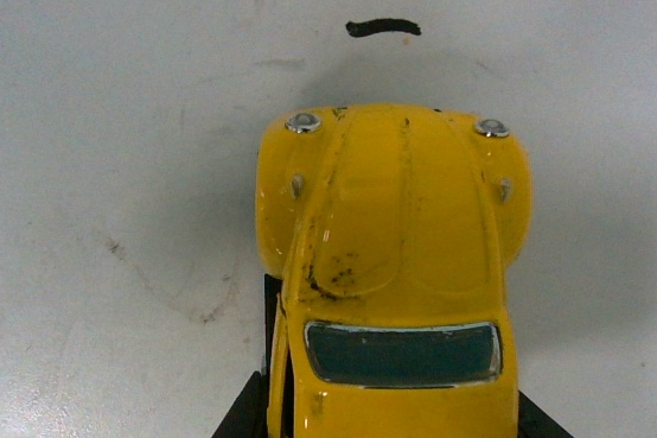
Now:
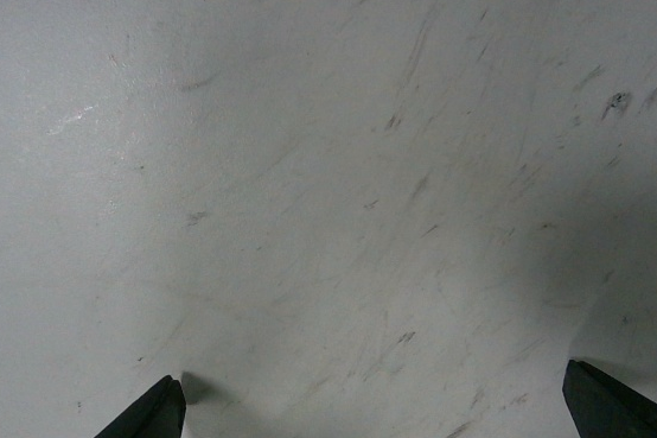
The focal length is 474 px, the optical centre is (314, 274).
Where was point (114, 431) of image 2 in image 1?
on the gripper
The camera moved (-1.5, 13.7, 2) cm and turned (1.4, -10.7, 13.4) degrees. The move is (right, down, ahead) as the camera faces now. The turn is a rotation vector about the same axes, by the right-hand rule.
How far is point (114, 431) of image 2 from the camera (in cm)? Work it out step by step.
Same point in image 1: it moves with the camera, so can't triangulate
Depth ≈ 7.8 cm
